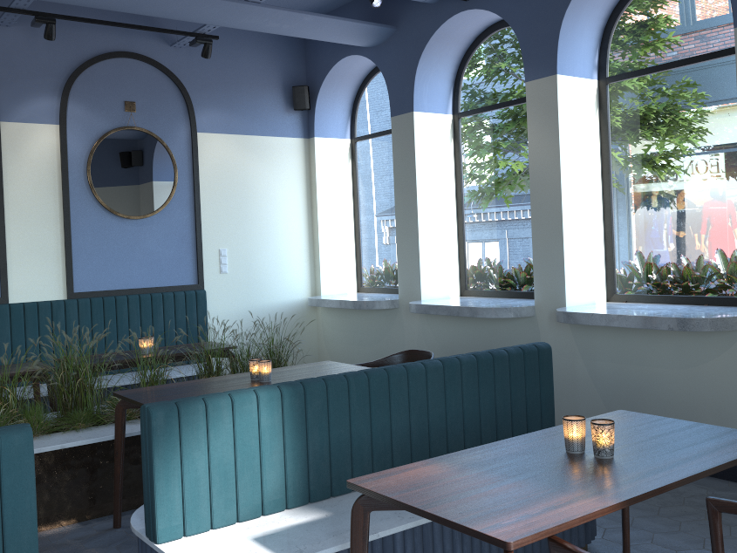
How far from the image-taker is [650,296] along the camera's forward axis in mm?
5637

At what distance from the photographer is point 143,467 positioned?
2868 millimetres

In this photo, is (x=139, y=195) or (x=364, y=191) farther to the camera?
(x=364, y=191)

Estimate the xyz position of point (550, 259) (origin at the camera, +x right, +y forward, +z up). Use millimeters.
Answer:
(1339, 5727, 126)

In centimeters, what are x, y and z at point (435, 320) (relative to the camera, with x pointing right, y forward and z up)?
(58, 678, -38)

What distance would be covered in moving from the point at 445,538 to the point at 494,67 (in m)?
4.67

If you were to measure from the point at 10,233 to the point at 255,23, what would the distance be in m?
2.71

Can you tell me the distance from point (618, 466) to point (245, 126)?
19.7 feet

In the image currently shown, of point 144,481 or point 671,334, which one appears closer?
point 144,481

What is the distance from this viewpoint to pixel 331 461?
128 inches

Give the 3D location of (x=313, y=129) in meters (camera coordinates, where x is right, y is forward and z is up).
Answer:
(-0.58, 8.14, 1.56)

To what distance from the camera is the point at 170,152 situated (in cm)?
725

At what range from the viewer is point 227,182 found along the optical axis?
25.1ft

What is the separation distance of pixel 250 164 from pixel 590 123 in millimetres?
3486

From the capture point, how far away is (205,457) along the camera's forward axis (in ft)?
9.56

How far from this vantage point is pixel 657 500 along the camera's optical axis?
444 centimetres

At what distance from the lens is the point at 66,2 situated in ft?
18.2

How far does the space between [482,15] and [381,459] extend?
4.33 meters

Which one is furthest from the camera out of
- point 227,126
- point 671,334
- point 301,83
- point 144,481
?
point 301,83

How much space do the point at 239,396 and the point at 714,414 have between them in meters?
3.19

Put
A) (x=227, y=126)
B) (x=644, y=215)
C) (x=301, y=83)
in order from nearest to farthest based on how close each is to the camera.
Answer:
1. (x=644, y=215)
2. (x=227, y=126)
3. (x=301, y=83)

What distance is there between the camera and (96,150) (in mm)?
6845

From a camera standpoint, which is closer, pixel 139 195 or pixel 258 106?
pixel 139 195
